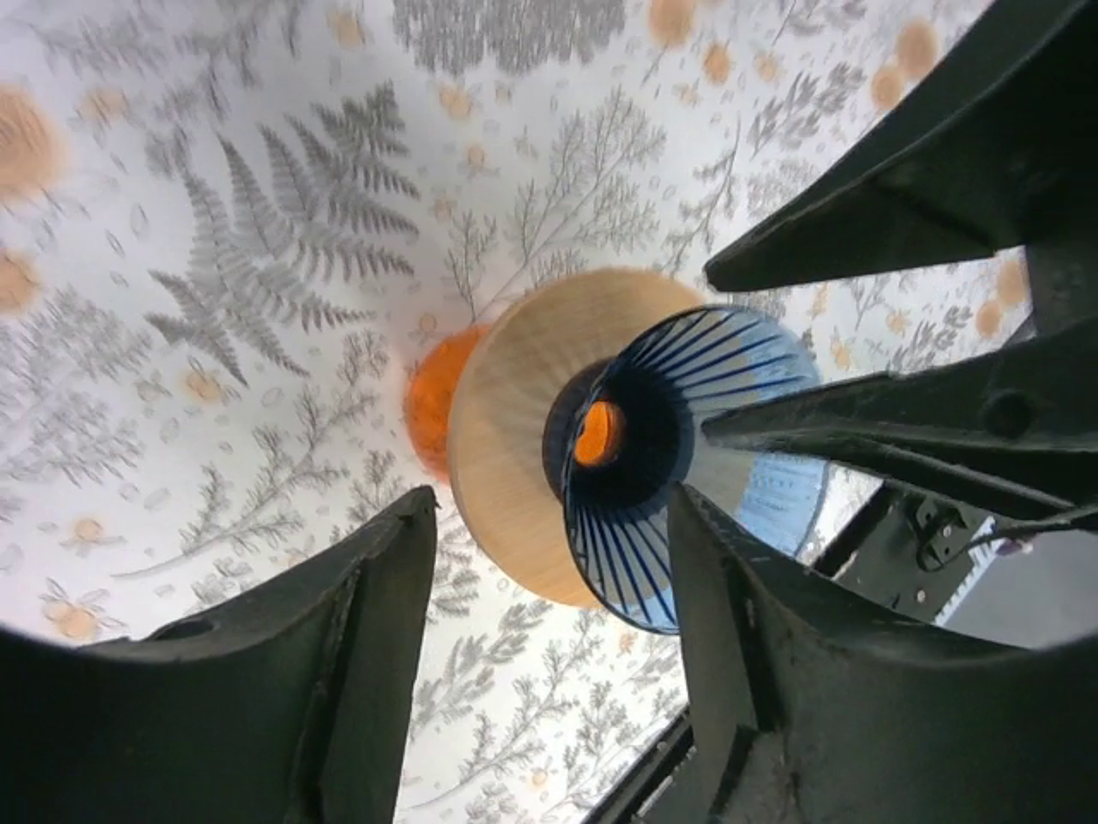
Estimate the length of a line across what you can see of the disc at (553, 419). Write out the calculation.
Physical span ≈ 10.5 cm
Endpoints: (502, 569), (605, 268)
Span in pixels = √((605 - 502)² + (569 - 268)²) = 318 px
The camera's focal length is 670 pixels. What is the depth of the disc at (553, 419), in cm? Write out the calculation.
Depth = focal length · physical span / span in pixels = 670 · 10.5 / 318 = 22.1 cm
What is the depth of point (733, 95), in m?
0.404
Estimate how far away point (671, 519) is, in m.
0.141
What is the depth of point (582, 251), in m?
0.375
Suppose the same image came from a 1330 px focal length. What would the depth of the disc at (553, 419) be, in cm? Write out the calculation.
Depth = focal length · physical span / span in pixels = 1330 · 10.5 / 318 = 43.9 cm
